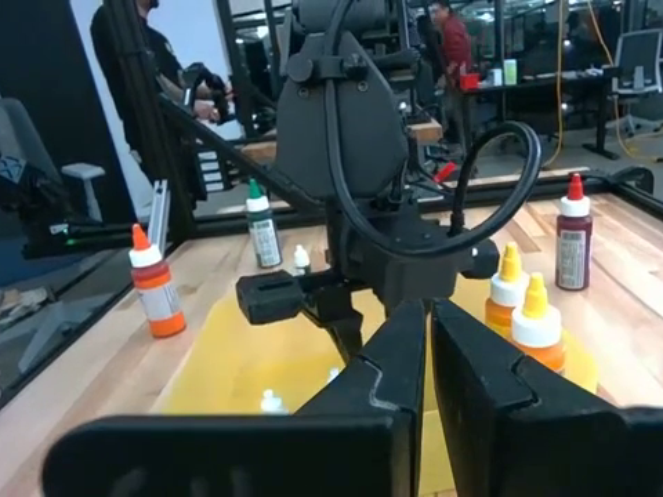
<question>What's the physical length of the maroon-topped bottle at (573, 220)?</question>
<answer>Roughly 11.9 cm.</answer>
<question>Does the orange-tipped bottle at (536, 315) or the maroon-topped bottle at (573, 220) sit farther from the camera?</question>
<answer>My answer is the maroon-topped bottle.</answer>
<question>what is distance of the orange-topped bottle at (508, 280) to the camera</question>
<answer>29.5 cm, roughly.</answer>
